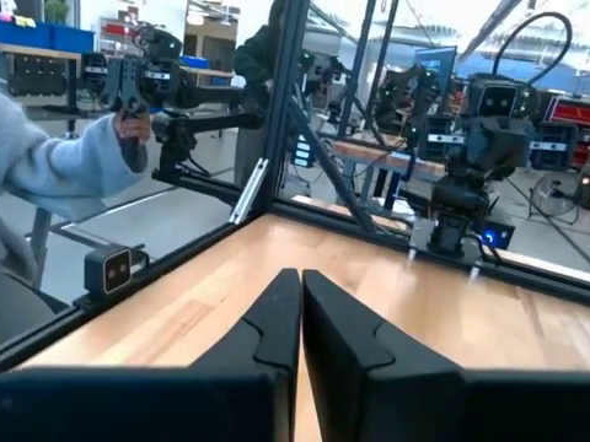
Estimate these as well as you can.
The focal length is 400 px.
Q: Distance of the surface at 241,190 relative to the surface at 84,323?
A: ~51.5 cm
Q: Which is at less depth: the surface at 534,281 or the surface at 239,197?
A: the surface at 534,281
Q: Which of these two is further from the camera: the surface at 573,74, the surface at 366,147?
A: the surface at 573,74
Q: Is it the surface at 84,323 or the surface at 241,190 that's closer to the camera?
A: the surface at 84,323
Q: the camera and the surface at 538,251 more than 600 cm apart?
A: no
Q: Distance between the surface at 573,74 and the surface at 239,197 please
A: ~492.1 cm
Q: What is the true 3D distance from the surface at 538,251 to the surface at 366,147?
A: ~236.2 cm
